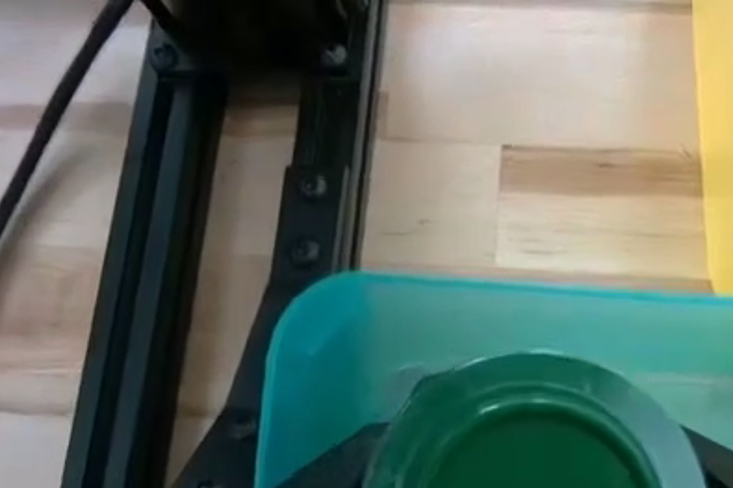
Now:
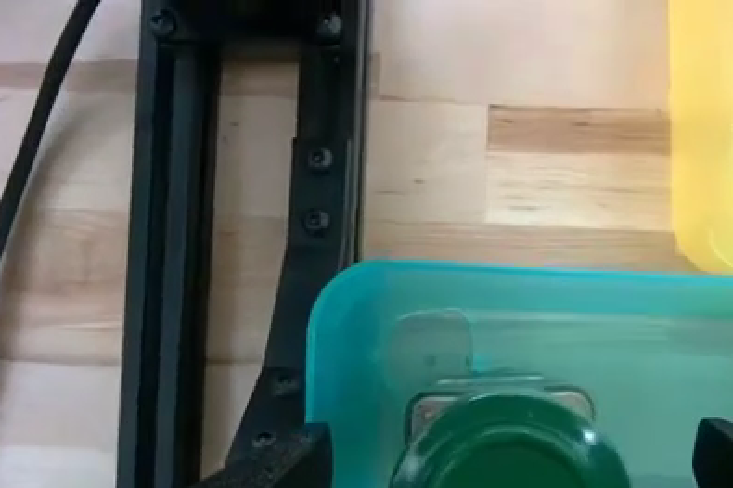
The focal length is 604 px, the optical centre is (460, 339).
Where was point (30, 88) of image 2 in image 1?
[29, 128]
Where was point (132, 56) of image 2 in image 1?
[132, 95]
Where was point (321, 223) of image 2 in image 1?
[309, 254]
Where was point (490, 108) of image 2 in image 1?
[504, 148]
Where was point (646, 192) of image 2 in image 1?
[677, 236]
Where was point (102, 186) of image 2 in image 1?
[90, 224]
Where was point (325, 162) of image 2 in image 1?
[318, 190]
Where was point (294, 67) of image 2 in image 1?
[296, 105]
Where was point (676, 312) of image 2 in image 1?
[717, 369]
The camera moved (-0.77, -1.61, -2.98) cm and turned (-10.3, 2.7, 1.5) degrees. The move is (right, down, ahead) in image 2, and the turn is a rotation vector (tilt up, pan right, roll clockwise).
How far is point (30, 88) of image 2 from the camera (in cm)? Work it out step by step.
Match in image 1: (29, 128)
Lens distortion: small
Without the rotation = (29, 128) rotated by (10.3, -2.7, -1.5) degrees = (-63, -1)
Disparity in x = -63 − 30 = -93 px
Pixels from centre = -63 − 460 = -523 px
Depth = (focal length × move right − pixels from centre × move ahead) / disparity = (604 × (-0.77) − (-523) × (-2.98)) / (-93) = (-465.08 − 1558.54) / (-93) = -2023.62 / (-93) = 21.8 cm
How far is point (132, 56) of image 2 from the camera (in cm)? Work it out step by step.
Match in image 1: (132, 95)
Lens distortion: small
Without the rotation = (132, 95) rotated by (10.3, -2.7, -1.5) degrees = (51, -42)
Disparity in y = -42 − 56 = -98 px
Pixels from centre = -42 − 339 = -381 px
Depth = (focal length × move down − pixels from centre × move ahead) / disparity = (604 × (-1.61) − (-381) × (-2.98)) / (-98) = (-972.44 − 1135.38) / (-98) = -2107.82 / (-98) = 21.5 cm
